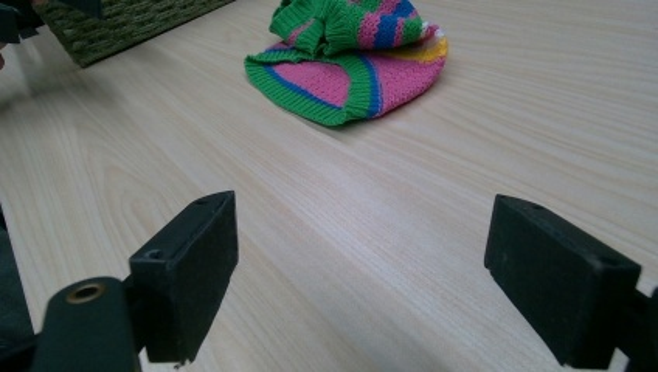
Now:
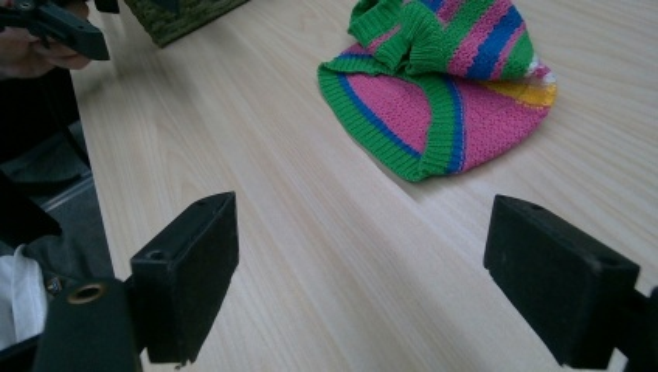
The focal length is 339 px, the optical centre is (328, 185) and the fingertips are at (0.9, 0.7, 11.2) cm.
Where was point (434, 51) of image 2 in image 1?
[344, 24]
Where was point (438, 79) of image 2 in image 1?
[353, 56]
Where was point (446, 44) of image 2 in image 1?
[353, 16]
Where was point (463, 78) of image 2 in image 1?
[373, 49]
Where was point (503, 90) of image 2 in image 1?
[407, 57]
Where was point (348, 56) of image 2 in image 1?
[272, 51]
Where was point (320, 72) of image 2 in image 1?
[247, 64]
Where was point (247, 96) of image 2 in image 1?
[176, 93]
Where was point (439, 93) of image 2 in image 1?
[355, 65]
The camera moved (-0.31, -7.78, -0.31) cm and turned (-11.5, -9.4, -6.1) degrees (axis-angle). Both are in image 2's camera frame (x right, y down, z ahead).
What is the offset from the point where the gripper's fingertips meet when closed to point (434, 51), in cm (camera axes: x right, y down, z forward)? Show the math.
In image 1: (344, 24)
Lens distortion: small
Without the rotation = (344, 24) rotated by (11.5, 9.4, 6.1) degrees = (431, -69)
Parallax in y = -69 - 51 = -120 px
Pixels from centre = -69 - 185 = -254 px
Depth = (focal length * move down - pixels from centre * move ahead) / parallax = (339 * (-7.78) - (-254) * (-0.31)) / (-120) = (-2637.42 - 78.74) / (-120) = -2716.16 / (-120) = 22.6 cm
Right of the camera ≈ 7.2 cm
Down from the camera ≈ -9.1 cm
Offset = (right, down, depth) - fingertips = (7.2, -9.1, 22.6) - (0.9, 0.7, 11.2) = (6.3, -9.8, 11.4) cm
Between the fingers? no
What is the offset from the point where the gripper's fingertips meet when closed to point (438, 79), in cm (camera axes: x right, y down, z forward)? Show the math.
In image 1: (353, 56)
Lens distortion: small
Without the rotation = (353, 56) rotated by (11.5, 9.4, 6.1) degrees = (436, -28)
Parallax in y = -28 - 79 = -107 px
Pixels from centre = -28 - 185 = -213 px
Depth = (focal length * move down - pixels from centre * move ahead) / parallax = (339 * (-7.78) - (-213) * (-0.31)) / (-107) = (-2637.42 - 66.03) / (-107) = -2703.45 / (-107) = 25.3 cm
Right of the camera = (x - centre x) * depth / focal length = (438 - 328) * 25.3 / 339 = 8.2 cm
Down from the camera = (y - centre y) * depth / focal length = (79 - 185) * 25.3 / 339 = -7.9 cm
Offset = (right, down, depth) - fingertips = (8.2, -7.9, 25.3) - (0.9, 0.7, 11.2) = (7.3, -8.6, 14.1) cm
Between the fingers? no
